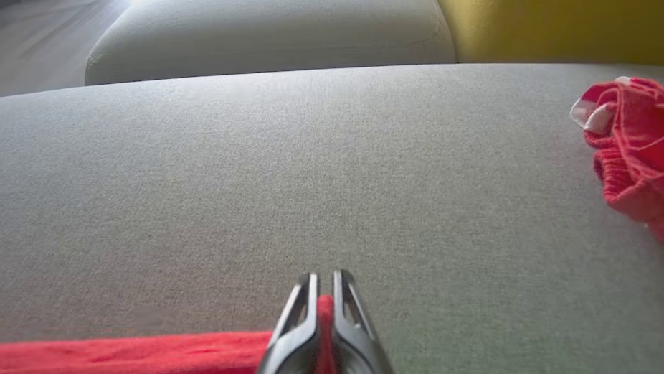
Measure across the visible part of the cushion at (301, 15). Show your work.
Actual size ≈ 50.7 cm
Edges: (110, 27), (438, 7)
Size in the image = √((438 - 110)² + (27 - 7)²) = 329 px
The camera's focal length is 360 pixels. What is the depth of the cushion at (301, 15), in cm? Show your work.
Distance = focal length × actual size / size in the image = 360 × 50.7 / 329 = 55.5 cm
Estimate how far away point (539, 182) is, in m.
0.21
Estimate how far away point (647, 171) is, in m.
0.16
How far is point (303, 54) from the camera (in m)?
0.49
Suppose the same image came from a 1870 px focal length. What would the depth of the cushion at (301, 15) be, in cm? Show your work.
Distance = focal length × actual size / size in the image = 1870 × 50.7 / 329 = 288.2 cm
